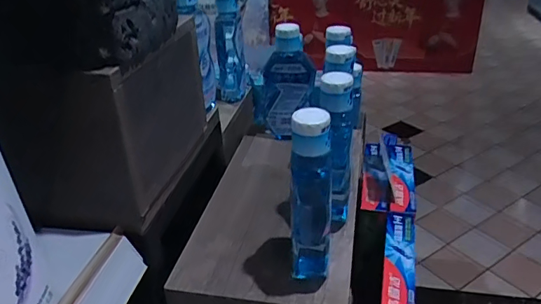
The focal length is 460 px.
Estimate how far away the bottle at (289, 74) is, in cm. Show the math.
Opposite edges: (299, 26), (266, 131)
Actual span ≈ 18.0 cm
Span in pixels = sqrt((299 - 266)^2 + (131 - 26)^2) = 110 px
Depth = focal length * actual span / span in pixels = 460 * 18.0 / 110 = 75.3 cm
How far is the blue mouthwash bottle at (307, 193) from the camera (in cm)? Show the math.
Opposite edges: (311, 107), (310, 278)
Actual span ≈ 17.6 cm
Span in pixels = sqrt((311 - 310)^2 + (278 - 107)^2) = 171 px
Depth = focal length * actual span / span in pixels = 460 * 17.6 / 171 = 47.3 cm
